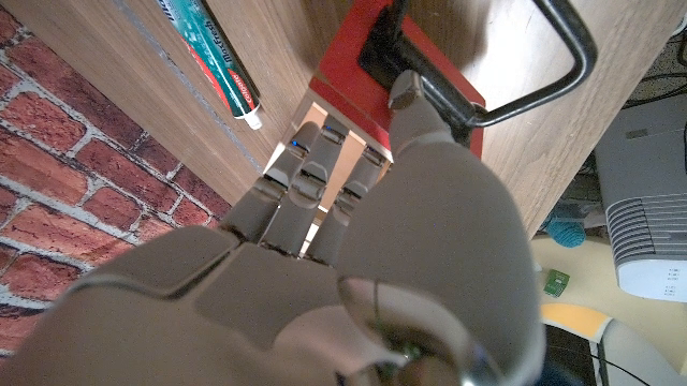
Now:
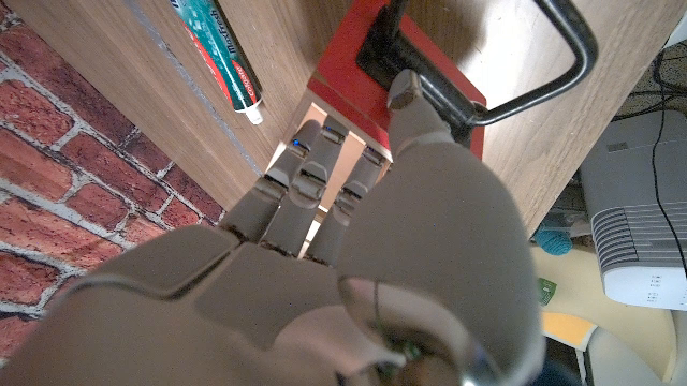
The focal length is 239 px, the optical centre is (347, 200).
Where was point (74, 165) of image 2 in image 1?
[89, 170]
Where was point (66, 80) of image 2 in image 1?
[76, 89]
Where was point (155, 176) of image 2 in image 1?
[164, 177]
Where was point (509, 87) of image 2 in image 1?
[507, 88]
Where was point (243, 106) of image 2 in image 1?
[241, 113]
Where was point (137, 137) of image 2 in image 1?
[147, 141]
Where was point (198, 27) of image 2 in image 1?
[193, 39]
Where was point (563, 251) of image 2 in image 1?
[576, 242]
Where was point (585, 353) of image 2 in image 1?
[599, 345]
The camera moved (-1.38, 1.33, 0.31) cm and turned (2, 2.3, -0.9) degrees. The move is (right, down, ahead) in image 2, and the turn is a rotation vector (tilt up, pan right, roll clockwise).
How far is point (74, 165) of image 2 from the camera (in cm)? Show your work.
Match in image 1: (89, 170)
Lens distortion: small
Without the rotation = (89, 170) rotated by (-2, -2.3, 0.9) degrees = (69, 173)
Disparity in y = 173 - 165 = 8 px, too small to triangulate
Estimated depth ≈ 42.3 cm
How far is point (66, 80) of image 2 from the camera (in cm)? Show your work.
Match in image 1: (76, 89)
Lens distortion: small, but non-square pixels can throw off triangulation
Estimated depth ≈ 40.0 cm
